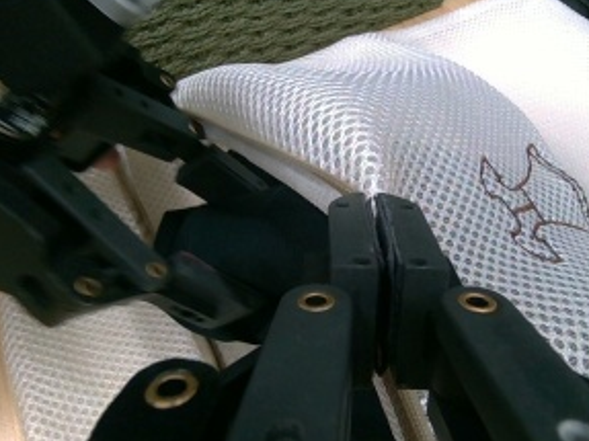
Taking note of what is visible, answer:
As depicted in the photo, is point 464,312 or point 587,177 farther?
point 587,177

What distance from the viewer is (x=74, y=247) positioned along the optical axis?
4.88 inches

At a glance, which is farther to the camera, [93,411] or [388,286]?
[93,411]

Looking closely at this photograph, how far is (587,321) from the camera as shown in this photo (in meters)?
0.138

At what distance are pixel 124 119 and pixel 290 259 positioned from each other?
7.6cm

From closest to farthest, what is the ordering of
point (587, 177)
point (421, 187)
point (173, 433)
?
point (173, 433) < point (421, 187) < point (587, 177)

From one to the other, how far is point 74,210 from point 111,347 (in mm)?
112

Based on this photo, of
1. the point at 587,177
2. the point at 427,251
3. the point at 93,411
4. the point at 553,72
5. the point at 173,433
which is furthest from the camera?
the point at 553,72

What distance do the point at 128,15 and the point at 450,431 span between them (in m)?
0.120

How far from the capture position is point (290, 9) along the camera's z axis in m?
0.291

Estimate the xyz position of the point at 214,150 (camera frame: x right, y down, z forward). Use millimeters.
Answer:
(-31, -28, 179)

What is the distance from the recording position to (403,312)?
0.266ft

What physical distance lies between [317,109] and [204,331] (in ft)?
0.299

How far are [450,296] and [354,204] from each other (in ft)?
0.160

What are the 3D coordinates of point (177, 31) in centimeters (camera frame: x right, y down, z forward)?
(-6.5, -10.7, 25.6)

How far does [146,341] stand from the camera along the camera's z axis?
21.2 centimetres

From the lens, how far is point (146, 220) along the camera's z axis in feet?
0.794

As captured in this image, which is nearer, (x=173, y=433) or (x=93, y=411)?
(x=173, y=433)

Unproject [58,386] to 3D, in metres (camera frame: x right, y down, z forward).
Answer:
(-0.102, 0.073, 0.204)

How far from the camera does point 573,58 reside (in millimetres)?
324

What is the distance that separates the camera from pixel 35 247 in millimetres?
112

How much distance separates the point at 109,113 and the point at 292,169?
0.217ft

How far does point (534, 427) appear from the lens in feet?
0.156
